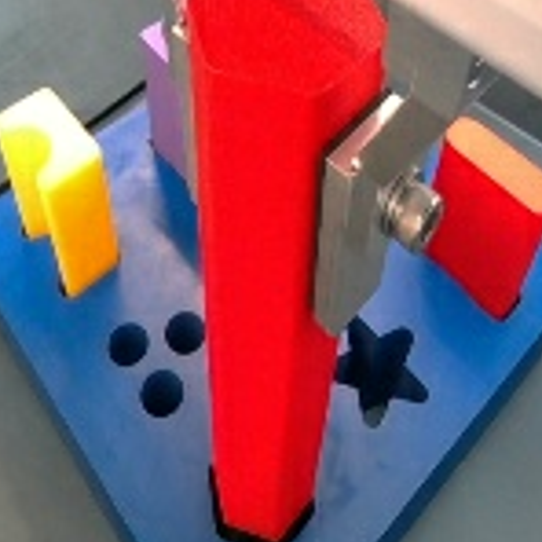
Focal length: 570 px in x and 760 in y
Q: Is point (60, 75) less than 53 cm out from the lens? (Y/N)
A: Y.
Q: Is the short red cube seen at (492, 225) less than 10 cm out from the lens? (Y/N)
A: N.
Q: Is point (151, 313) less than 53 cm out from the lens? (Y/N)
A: Y.
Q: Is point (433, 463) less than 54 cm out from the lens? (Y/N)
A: Y.
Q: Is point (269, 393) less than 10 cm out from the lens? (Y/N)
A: N.
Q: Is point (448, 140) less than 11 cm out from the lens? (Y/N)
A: N.
